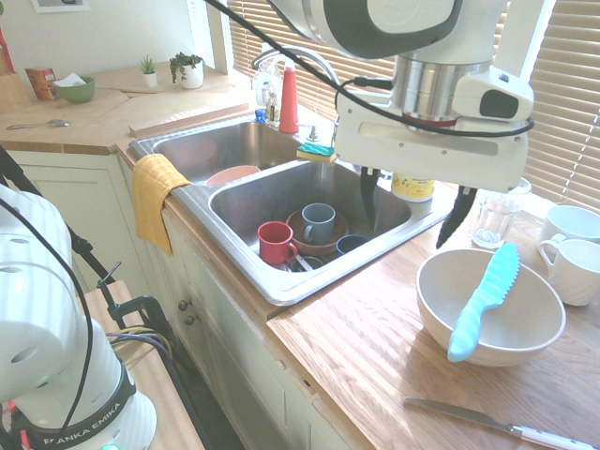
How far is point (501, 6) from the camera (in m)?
0.294
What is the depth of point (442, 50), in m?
0.307
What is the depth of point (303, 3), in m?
0.295
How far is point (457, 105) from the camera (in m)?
0.328
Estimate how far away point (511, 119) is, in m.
0.322
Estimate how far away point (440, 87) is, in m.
0.323
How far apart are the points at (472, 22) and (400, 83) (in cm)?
7.3
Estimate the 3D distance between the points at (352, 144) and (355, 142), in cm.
0.5
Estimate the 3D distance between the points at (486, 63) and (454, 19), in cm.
6.2
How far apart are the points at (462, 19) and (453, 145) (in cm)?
11.8
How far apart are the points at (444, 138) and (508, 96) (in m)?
0.070
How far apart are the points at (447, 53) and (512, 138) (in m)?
0.101
